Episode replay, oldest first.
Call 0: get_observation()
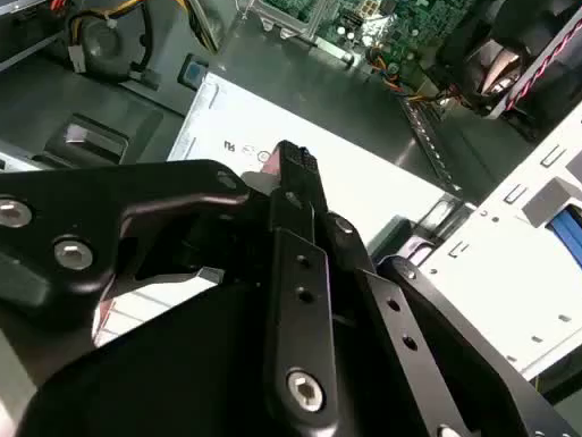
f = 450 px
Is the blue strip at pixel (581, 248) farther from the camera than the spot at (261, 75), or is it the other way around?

blue strip at pixel (581, 248)

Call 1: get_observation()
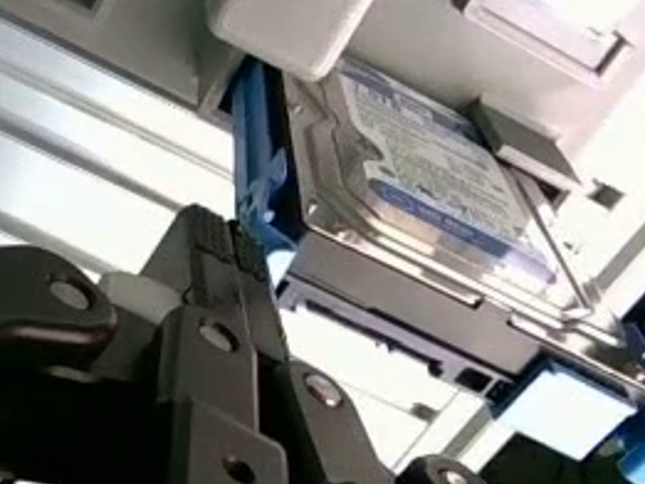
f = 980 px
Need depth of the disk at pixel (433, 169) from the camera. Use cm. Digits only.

29.5

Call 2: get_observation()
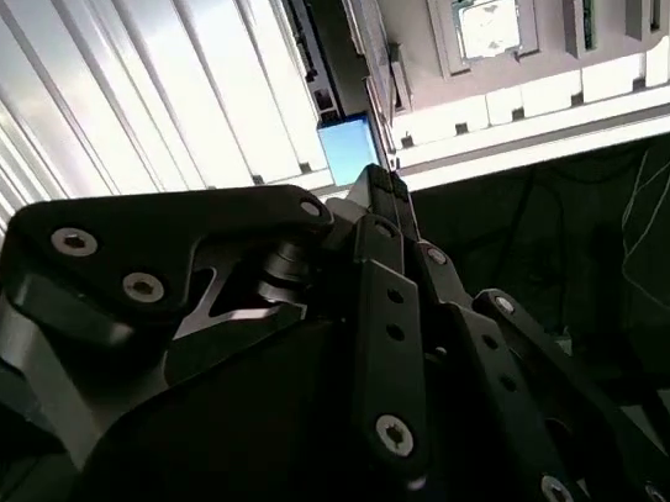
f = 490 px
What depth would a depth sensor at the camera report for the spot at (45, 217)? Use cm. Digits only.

7.5

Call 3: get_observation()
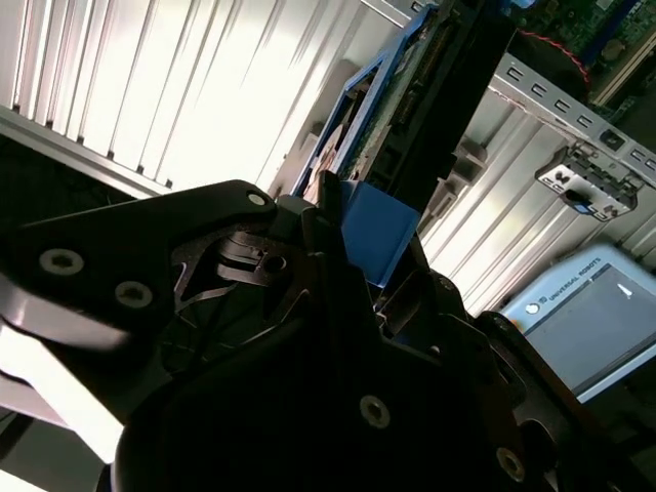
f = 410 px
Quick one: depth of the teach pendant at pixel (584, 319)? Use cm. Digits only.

55.8

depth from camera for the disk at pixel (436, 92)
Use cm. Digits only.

12.9

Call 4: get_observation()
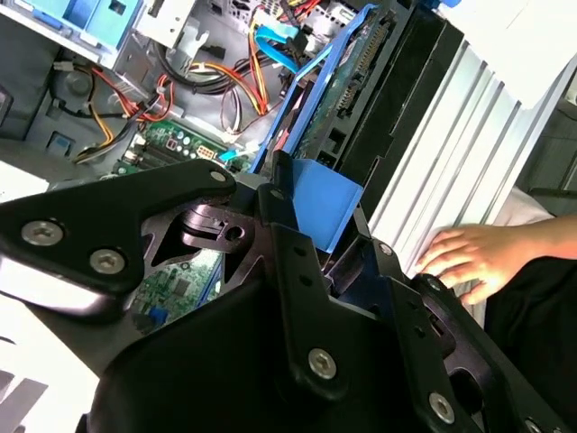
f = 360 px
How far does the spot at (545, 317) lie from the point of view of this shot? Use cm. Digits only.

72.0

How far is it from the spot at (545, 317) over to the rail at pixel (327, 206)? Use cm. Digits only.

81.0

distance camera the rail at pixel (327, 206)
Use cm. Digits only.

13.1

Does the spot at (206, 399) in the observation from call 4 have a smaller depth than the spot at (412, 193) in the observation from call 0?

yes

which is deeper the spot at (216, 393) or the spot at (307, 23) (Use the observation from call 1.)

spot at (307, 23)

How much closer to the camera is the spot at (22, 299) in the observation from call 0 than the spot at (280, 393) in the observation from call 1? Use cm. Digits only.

6.1

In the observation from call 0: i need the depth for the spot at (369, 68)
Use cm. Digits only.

32.7

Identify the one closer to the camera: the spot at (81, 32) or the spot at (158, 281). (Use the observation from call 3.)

spot at (158, 281)

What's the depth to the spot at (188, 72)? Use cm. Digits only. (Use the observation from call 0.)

33.9

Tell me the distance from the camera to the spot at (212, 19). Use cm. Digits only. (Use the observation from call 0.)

31.7

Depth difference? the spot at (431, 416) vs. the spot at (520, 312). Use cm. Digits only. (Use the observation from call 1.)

20.6

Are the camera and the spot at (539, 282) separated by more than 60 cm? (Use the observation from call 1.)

no

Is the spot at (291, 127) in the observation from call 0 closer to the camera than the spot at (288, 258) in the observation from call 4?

no

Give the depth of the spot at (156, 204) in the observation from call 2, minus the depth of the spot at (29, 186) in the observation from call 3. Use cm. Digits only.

-134.7

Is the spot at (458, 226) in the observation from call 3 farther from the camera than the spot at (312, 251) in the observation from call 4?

yes

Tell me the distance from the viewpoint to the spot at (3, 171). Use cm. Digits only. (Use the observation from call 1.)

36.9

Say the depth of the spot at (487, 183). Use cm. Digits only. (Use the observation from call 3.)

50.8

